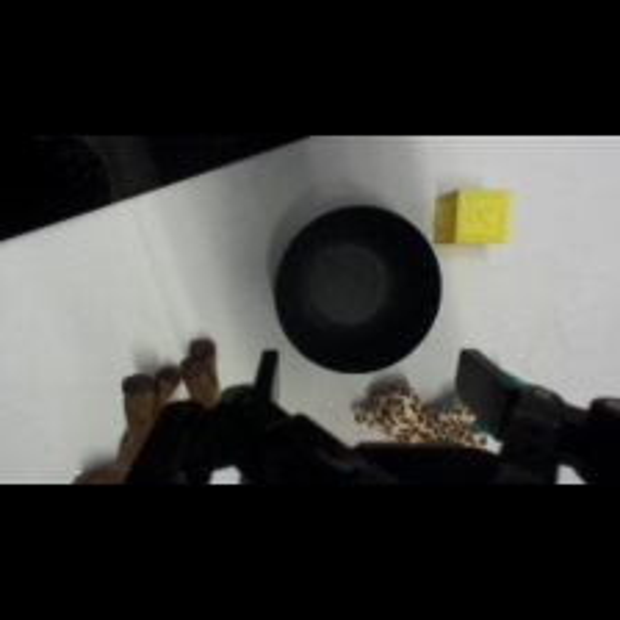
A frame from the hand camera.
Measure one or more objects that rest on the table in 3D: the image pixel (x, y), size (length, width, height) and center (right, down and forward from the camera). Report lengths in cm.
- yellow cube: [463, 217], [6.5, 5.3, 5.1], [18.0, -10.2, 38.3] cm
- black bowl: [358, 289], [17.5, 16.9, 5.8], [5.1, -2.2, 38.4] cm

